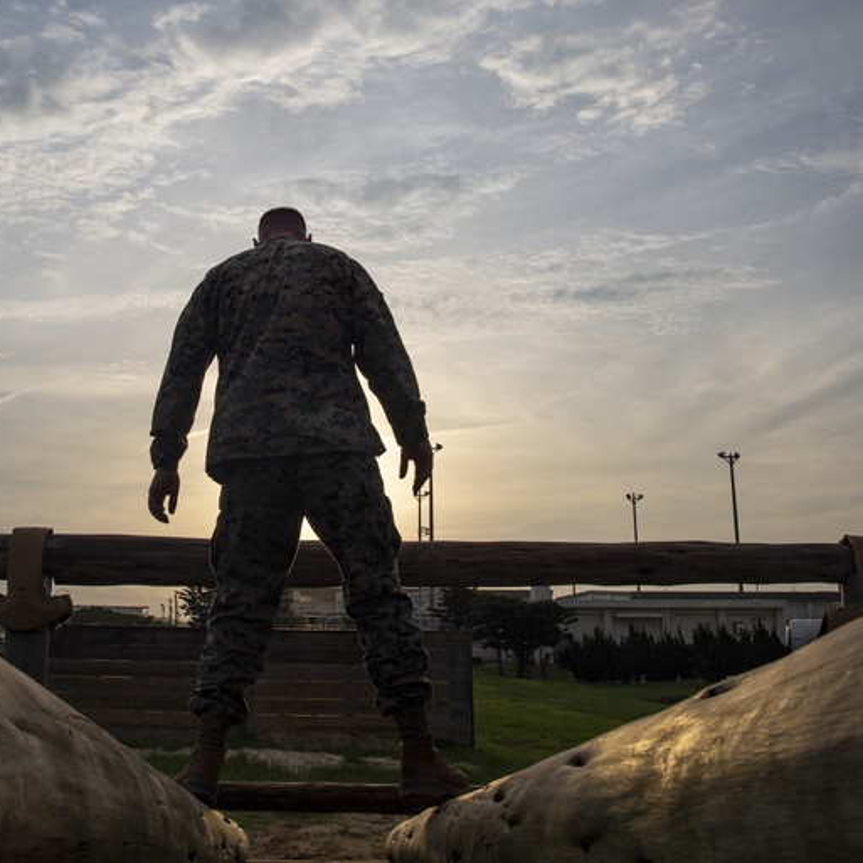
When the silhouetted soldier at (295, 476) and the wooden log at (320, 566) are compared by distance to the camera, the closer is the silhouetted soldier.
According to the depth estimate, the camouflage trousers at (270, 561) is 3.41 m from the camera.
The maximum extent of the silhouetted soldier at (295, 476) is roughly 1.73 m.
